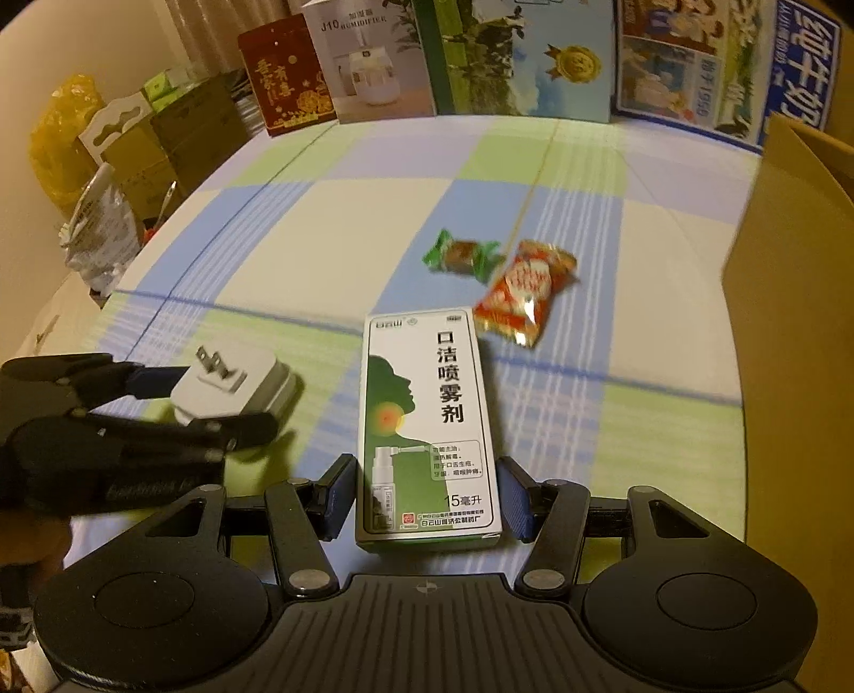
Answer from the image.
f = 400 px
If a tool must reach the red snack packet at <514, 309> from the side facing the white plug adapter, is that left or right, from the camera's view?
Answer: Left
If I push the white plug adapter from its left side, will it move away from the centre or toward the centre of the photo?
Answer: Toward the centre
